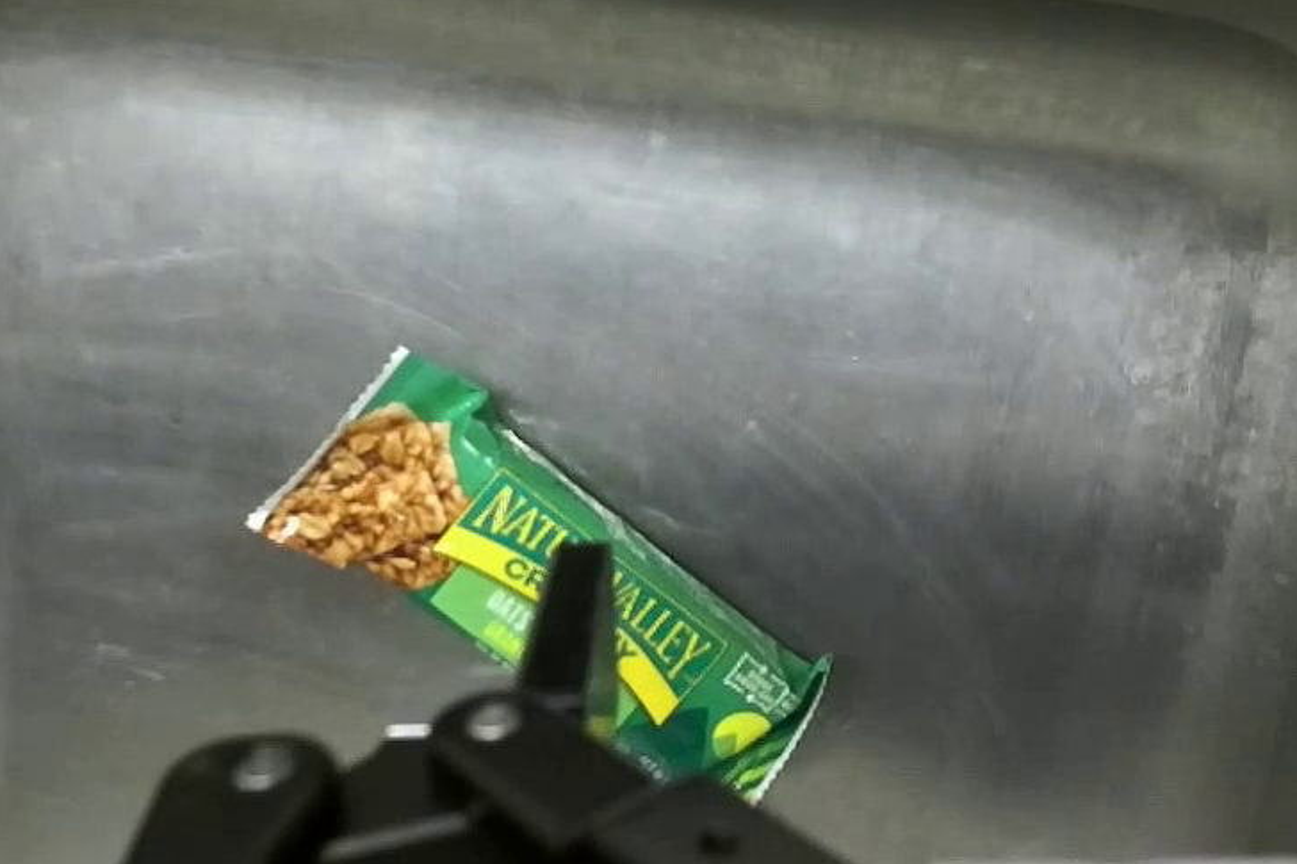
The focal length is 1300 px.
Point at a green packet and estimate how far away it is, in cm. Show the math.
Location: (426, 503)
Edges: (330, 435), (806, 725)
Size in the image = √((806 - 330)² + (725 - 435)²) = 557 px
Real size ≈ 12.9 cm
Depth = focal length × real size / size in the image = 1300 × 12.9 / 557 = 30.1 cm
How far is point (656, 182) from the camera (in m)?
0.295
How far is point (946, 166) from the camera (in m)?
0.292
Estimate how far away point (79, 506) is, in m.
0.315
